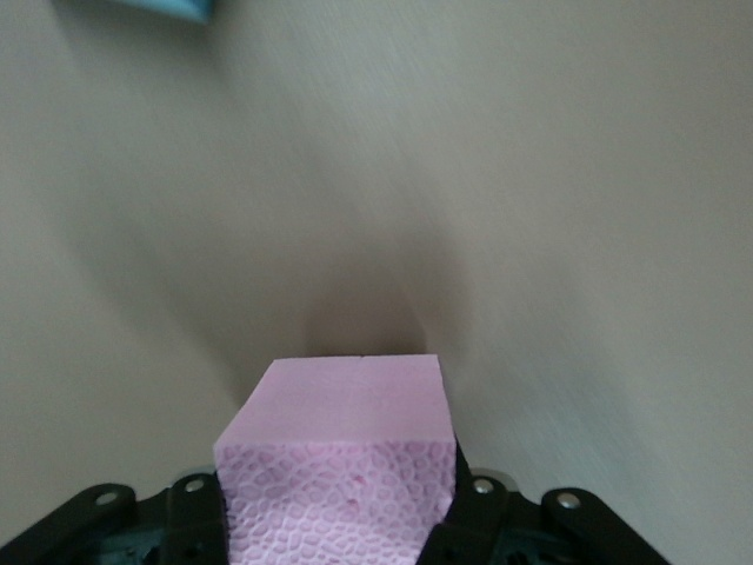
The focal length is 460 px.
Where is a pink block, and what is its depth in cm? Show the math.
Pixel: (335, 458)
Edges: (215, 460), (454, 460)
Size in pixels = 454 − 215 = 239 px
Physical size ≈ 5.7 cm
Distance = focal length × physical size ÷ size in pixels = 460 × 5.7 ÷ 239 = 11.0 cm
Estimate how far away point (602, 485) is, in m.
0.180
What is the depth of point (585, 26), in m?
0.149
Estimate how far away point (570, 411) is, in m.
0.175
